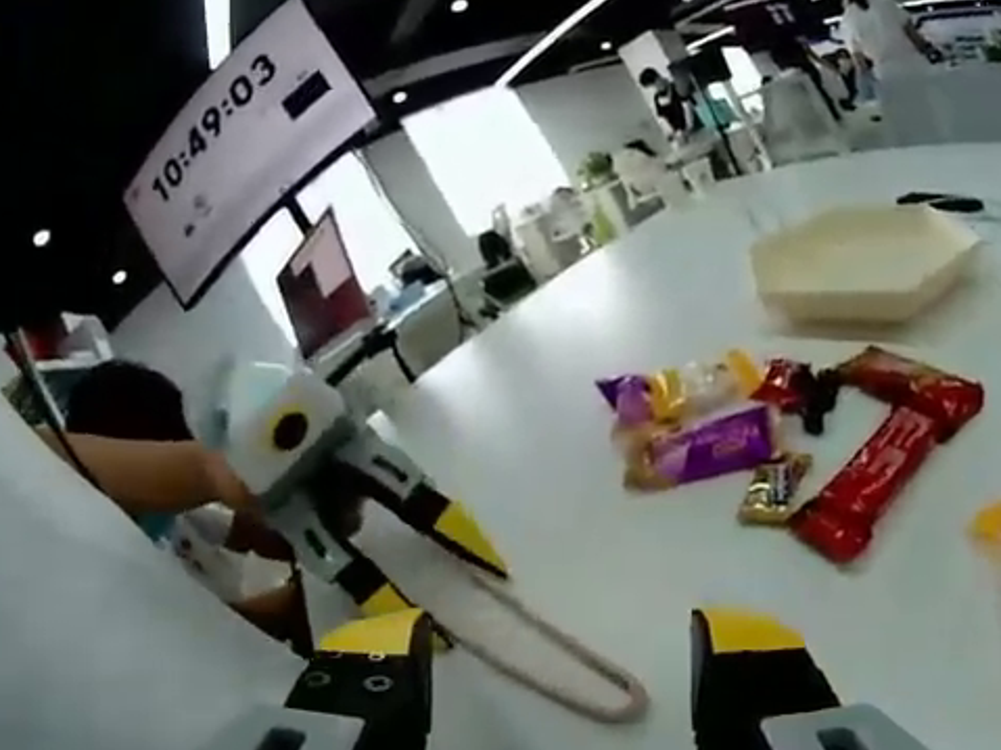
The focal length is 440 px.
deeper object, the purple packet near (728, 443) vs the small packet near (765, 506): purple packet
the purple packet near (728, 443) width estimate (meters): 0.03
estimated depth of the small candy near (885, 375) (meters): 0.19
